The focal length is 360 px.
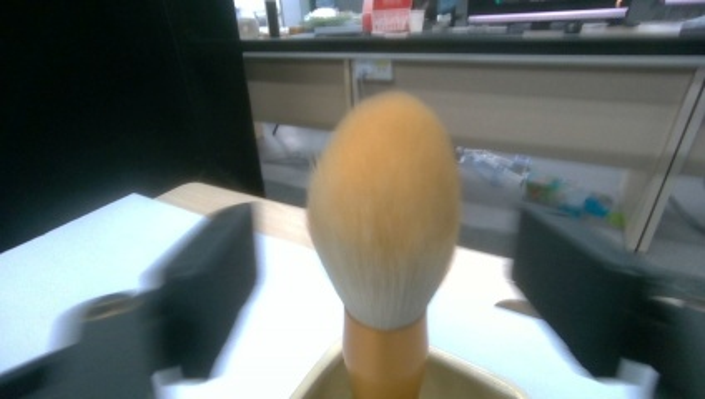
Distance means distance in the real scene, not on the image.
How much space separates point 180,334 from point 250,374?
23.2 centimetres

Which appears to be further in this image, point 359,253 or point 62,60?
point 62,60

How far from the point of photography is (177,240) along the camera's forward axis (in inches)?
17.00

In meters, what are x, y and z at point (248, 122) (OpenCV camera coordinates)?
(-0.378, -0.282, 1.318)

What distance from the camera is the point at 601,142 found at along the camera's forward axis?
123.1cm

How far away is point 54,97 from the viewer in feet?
3.51

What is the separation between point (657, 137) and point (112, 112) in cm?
178.6

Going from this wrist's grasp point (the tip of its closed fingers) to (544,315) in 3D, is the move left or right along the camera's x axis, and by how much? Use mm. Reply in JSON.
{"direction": "right", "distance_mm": 35}

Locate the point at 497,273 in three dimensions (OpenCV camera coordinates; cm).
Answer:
(14.9, 7.6, 36.9)

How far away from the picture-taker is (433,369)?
0.15 metres

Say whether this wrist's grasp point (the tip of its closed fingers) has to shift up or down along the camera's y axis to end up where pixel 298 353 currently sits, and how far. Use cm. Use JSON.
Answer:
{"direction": "down", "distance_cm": 11.3}

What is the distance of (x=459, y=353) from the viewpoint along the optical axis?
272 millimetres

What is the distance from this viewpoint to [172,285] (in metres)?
0.06

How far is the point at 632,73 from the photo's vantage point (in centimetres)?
109.0

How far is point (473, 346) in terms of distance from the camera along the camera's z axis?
0.909 ft

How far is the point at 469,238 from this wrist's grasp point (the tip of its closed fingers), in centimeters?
144.7

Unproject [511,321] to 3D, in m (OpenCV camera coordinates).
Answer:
(0.131, 0.100, 0.296)

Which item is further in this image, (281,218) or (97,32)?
(97,32)

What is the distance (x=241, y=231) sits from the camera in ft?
0.27

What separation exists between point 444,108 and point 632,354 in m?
1.48

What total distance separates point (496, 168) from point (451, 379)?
2.03m

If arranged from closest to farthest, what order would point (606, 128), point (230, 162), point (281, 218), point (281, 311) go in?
point (281, 311) → point (281, 218) → point (606, 128) → point (230, 162)

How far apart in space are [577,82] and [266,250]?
1.22 meters

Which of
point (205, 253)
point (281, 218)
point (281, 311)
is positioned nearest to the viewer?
point (205, 253)

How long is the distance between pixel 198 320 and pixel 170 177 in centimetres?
154.6

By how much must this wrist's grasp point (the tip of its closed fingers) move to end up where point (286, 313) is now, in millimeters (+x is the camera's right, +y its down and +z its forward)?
(-66, 94, 205)

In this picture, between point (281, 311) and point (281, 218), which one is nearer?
point (281, 311)
